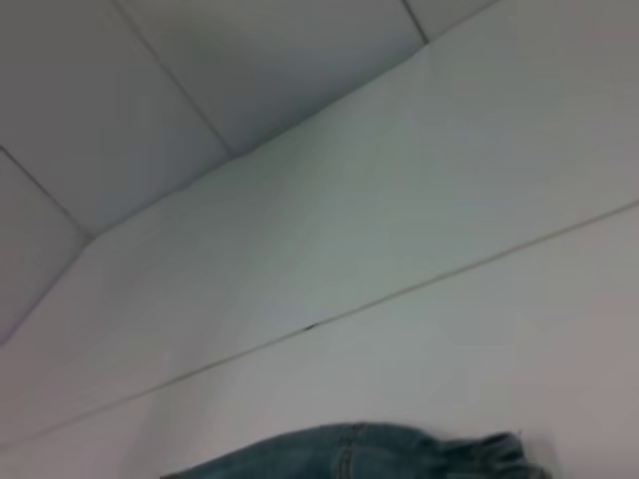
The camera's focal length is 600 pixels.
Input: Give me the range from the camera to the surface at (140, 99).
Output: 104.4 cm
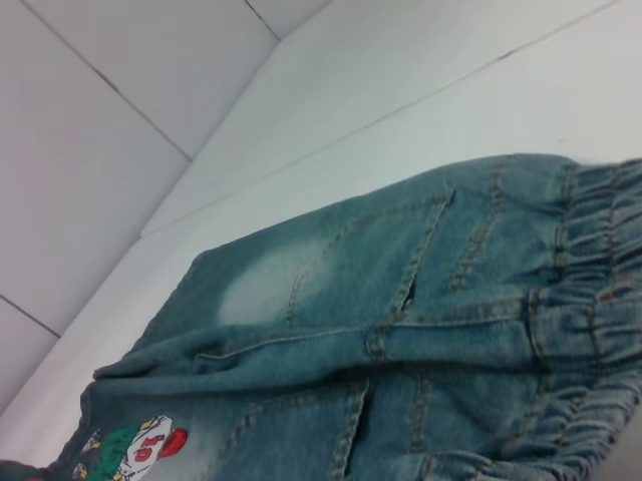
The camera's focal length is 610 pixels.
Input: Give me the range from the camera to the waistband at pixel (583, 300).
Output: 27.3 cm
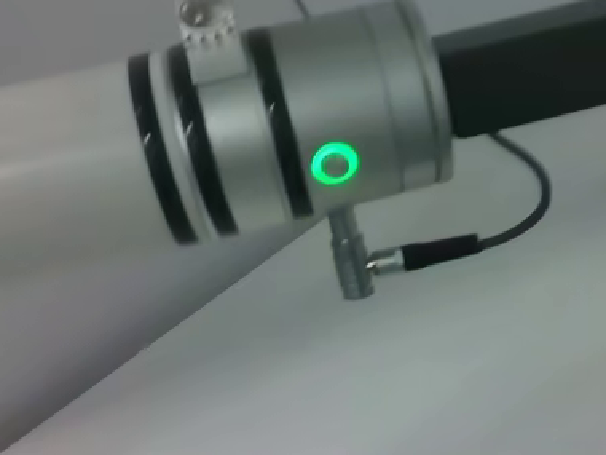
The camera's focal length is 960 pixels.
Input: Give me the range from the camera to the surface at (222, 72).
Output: 27.5 cm
